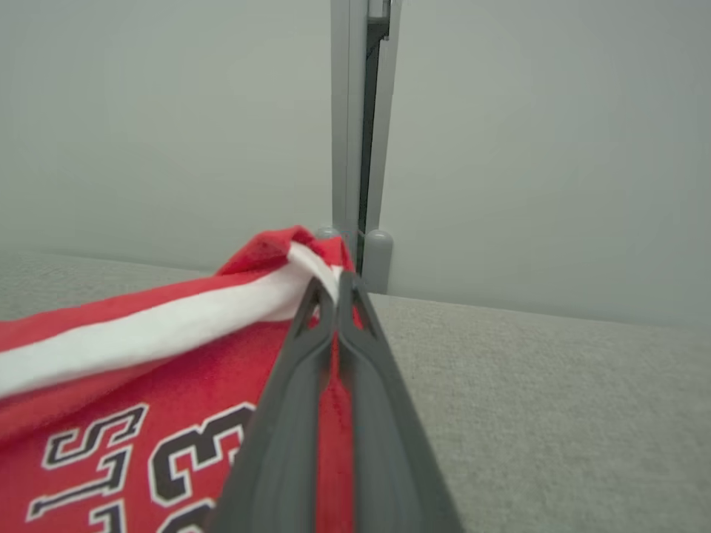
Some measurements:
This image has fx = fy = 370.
Query: Where along the depth axis is the spot at pixel (337,61), counting from the camera?
Result: 37 centimetres
Query: From this vantage point, how far off is the spot at pixel (80,132)?
Result: 46 centimetres
Query: Looking at this photo, what's the depth of the spot at pixel (631,36)?
Result: 33 centimetres
Query: Note to self: check how much farther the spot at pixel (148,204) is from the camera than the spot at pixel (702,158).
Result: 13 centimetres
Query: Identify whichever of the spot at pixel (434,78) and the spot at pixel (369,194) lies farther from the camera.
Result: the spot at pixel (369,194)
